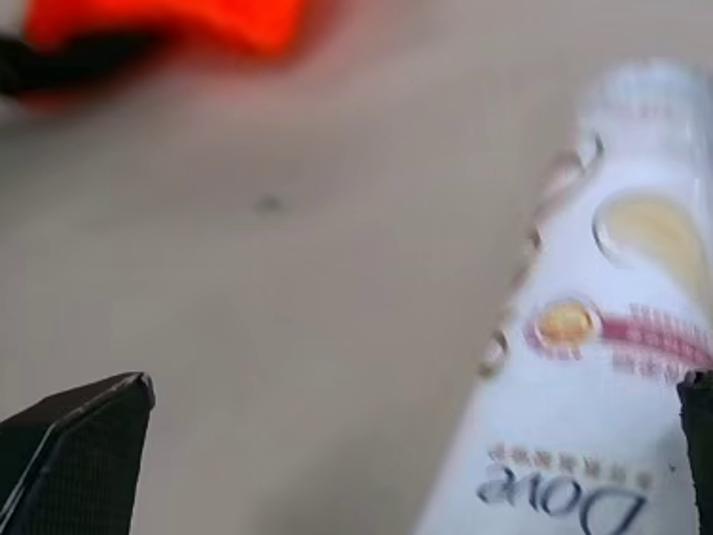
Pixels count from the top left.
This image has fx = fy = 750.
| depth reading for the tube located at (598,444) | 0.129 m |
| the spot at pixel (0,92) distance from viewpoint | 0.283 m |
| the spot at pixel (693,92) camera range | 0.192 m |
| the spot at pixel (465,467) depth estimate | 0.132 m |
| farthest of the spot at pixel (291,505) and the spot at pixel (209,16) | The spot at pixel (209,16) |
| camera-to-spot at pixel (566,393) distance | 0.137 m |
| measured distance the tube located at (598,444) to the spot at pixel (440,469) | 0.032 m |
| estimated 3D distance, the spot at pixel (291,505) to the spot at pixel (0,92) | 0.216 m |
